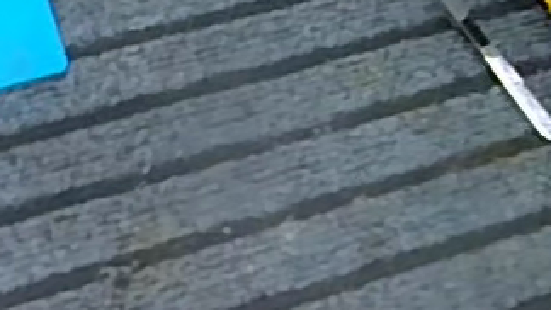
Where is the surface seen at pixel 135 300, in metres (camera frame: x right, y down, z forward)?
(-0.056, 0.058, 0.406)

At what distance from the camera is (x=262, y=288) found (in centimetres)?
41.1

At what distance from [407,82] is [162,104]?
11.2cm

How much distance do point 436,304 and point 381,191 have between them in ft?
0.178

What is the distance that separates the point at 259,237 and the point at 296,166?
37 millimetres

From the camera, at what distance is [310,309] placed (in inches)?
16.09

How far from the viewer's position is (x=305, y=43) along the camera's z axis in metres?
0.471

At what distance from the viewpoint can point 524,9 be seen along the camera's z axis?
19.12 inches

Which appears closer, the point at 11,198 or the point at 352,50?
the point at 11,198

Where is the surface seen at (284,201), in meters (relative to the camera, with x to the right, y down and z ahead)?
(0.004, 0.020, 0.430)

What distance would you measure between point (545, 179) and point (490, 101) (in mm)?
44

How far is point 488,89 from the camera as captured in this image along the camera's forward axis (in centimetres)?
46.3

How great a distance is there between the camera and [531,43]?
18.83 inches

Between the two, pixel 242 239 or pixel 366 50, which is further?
pixel 366 50

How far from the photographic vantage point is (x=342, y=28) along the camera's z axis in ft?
1.565

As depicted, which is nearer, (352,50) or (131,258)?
(131,258)

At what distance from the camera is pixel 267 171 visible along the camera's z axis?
17.22 inches

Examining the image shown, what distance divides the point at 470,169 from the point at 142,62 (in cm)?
15.4

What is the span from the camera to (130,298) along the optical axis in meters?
0.406

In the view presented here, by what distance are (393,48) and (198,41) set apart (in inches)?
3.59

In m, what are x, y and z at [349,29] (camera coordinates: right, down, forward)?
(0.035, -0.059, 0.477)
